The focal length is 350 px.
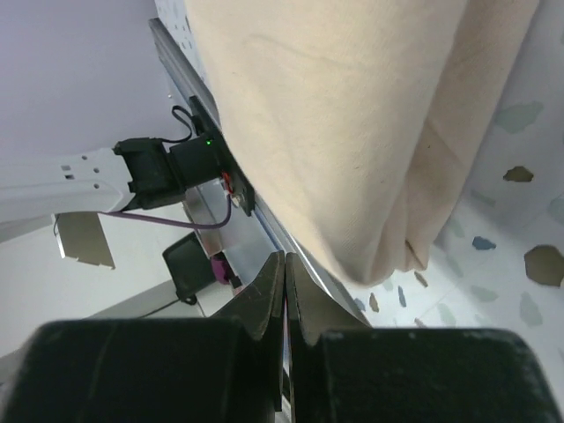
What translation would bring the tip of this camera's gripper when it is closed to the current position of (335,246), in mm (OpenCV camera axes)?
(17, -8, -30)

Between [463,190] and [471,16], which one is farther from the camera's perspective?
[463,190]

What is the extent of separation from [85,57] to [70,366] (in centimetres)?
69.2

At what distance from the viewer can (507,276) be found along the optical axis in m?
0.139

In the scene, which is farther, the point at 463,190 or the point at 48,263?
the point at 48,263

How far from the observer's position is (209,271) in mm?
2404

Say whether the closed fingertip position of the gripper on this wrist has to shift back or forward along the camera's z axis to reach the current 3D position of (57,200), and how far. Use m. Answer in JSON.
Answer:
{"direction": "forward", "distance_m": 0.195}

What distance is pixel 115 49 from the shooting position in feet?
1.936

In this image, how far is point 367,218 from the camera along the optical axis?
10.5cm

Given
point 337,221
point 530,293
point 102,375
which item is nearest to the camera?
point 102,375

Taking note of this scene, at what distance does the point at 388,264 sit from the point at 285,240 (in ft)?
0.868

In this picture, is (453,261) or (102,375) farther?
(453,261)

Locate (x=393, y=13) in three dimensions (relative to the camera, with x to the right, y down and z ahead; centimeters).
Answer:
(1.9, -3.6, 6.1)

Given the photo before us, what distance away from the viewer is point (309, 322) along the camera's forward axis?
74mm

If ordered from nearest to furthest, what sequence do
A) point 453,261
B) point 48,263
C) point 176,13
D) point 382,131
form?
point 382,131, point 453,261, point 176,13, point 48,263

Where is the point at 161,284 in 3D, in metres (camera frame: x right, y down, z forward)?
(-0.837, 0.442, 2.272)

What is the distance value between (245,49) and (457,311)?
158mm

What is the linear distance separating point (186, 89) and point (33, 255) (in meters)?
2.172

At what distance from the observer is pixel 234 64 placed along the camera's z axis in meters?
0.127

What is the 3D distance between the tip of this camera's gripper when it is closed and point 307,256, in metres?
0.200

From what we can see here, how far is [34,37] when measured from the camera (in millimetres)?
519

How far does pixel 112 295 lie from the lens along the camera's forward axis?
7.117 ft

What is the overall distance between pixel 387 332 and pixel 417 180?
107mm

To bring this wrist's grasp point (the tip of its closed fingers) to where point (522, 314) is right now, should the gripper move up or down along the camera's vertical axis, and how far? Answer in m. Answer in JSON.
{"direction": "down", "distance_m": 0.022}

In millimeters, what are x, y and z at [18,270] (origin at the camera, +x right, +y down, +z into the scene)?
(-1641, 327, 2073)

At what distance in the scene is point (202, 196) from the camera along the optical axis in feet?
2.968

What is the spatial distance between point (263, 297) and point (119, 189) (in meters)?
0.350
